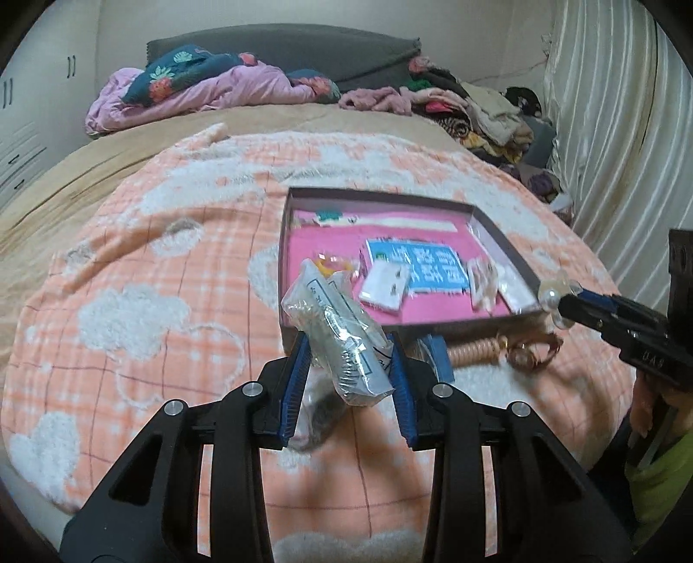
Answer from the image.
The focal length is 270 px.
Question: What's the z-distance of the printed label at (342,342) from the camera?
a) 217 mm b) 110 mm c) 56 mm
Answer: b)

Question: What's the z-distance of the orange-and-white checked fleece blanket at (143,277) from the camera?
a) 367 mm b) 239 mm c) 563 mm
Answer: b)

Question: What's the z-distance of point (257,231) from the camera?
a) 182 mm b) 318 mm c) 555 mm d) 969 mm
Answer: b)

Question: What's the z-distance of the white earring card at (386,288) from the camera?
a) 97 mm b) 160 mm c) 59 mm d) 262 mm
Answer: d)

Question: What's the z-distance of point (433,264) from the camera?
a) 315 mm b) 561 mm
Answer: a)

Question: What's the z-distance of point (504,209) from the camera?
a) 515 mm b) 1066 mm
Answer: a)

